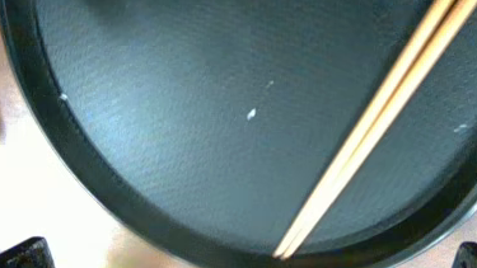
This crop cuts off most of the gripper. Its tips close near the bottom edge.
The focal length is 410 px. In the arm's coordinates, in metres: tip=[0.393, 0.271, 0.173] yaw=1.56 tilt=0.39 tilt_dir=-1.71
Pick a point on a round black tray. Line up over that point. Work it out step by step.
Round black tray: pixel (213, 4)
Spot straight below the gripper: (360, 66)
Gap right in the picture: about -0.098 m
Gap up in the picture: about 0.032 m
Picture right, in the arm's axes = (cos(yaw), sin(yaw)) = (cos(1.56), sin(1.56)) = (0.011, 1.000)
Picture up, in the arm's axes = (-sin(yaw), cos(yaw)) = (-1.000, 0.011)
Move = gap right * picture right + gap up * picture up = -0.098 * (0.011, 1.000) + 0.032 * (-1.000, 0.011) = (-0.033, -0.098) m
Target = tip + move = (0.393, 0.271) + (-0.033, -0.098) = (0.360, 0.173) m
Length of the move = sqrt((-0.033)^2 + (-0.098)^2) = 0.103 m
Lined up before the move (within 0.02 m)? 0.103 >= 0.02, so no
